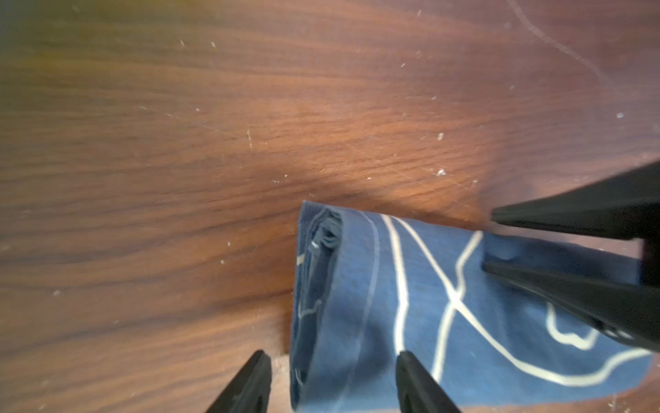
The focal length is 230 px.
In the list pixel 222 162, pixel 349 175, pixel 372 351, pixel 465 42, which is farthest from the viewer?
pixel 465 42

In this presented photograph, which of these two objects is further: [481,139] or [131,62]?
[481,139]

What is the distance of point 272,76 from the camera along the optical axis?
0.133 meters

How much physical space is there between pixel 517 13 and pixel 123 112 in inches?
10.94

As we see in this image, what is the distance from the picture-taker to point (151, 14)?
0.380 ft

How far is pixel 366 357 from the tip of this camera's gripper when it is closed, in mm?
21

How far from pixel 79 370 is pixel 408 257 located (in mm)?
171

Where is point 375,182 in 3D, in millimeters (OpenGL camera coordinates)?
(31, 17, -152)

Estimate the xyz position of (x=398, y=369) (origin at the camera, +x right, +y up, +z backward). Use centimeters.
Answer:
(2.6, -5.7, -8.8)

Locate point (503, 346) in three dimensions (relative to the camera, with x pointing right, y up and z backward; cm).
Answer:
(10.0, -7.3, -13.2)

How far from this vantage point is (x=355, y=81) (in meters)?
0.147

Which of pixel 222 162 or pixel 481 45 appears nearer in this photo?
pixel 222 162

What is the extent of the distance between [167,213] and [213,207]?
2.2 centimetres

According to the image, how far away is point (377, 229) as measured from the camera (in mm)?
119

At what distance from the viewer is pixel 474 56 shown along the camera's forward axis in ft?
0.560

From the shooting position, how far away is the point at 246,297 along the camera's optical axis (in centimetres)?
13.3

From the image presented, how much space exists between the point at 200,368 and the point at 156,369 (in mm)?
21

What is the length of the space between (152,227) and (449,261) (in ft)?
0.538

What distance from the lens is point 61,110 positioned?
0.352 ft

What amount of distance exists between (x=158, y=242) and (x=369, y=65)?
157mm

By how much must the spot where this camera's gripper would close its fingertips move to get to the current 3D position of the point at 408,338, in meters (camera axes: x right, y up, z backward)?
(0.039, -0.008, -0.018)

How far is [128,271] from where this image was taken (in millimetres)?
116

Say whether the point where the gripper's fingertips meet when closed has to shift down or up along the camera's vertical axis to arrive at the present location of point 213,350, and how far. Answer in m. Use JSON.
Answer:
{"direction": "down", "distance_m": 0.022}

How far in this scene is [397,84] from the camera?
0.506 ft

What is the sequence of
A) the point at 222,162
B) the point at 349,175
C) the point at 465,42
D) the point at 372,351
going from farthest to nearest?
the point at 465,42 > the point at 349,175 > the point at 222,162 > the point at 372,351

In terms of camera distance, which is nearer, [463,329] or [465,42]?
[463,329]

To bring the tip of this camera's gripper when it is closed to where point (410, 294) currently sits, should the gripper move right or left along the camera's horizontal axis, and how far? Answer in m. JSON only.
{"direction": "right", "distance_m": 0.041}
